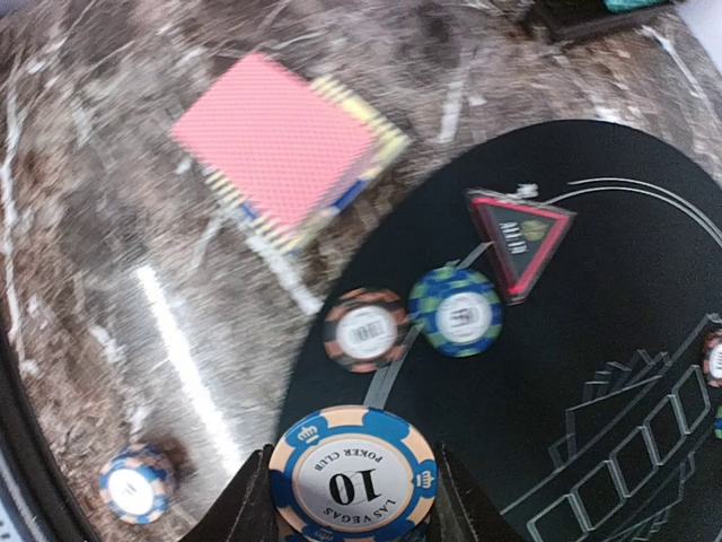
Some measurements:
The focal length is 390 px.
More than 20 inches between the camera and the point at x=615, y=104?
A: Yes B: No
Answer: B
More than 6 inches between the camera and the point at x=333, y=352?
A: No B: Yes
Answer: B
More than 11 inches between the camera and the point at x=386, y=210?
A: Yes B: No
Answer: B
